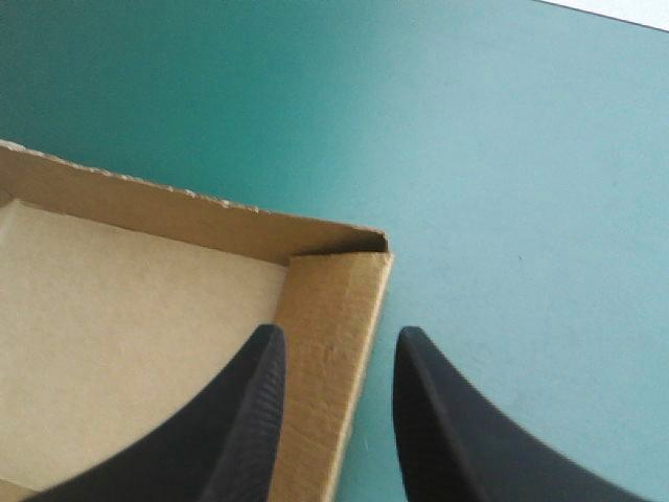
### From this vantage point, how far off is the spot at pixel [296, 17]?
Estimated at 16.5in.

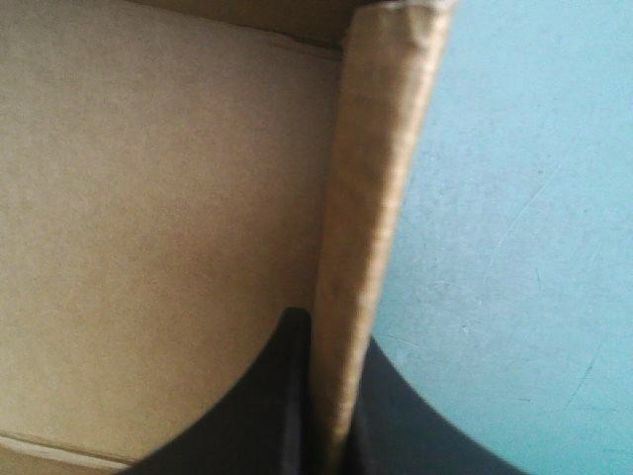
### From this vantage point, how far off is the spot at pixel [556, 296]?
Estimated at 10.2in.

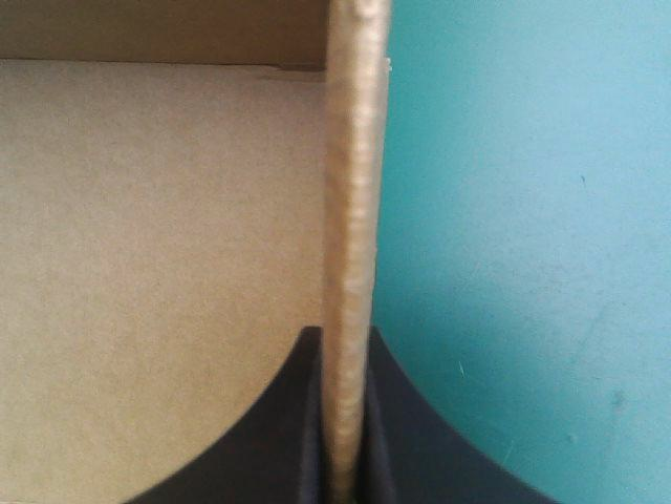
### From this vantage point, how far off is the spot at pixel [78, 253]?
Estimated at 7.7in.

